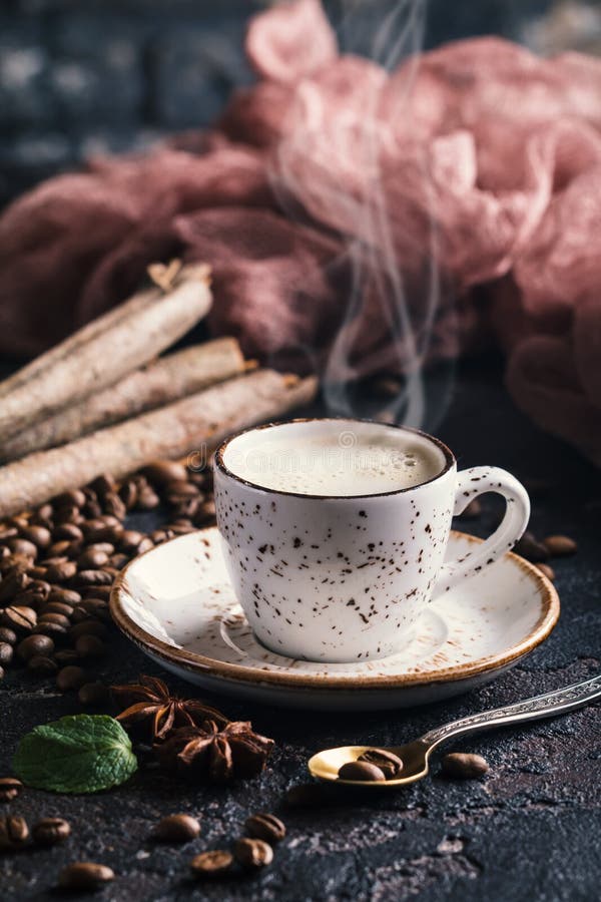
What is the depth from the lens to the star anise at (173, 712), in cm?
49.9
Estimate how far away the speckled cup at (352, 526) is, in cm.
51.1
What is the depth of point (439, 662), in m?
0.526
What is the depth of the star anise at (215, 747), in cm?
47.9
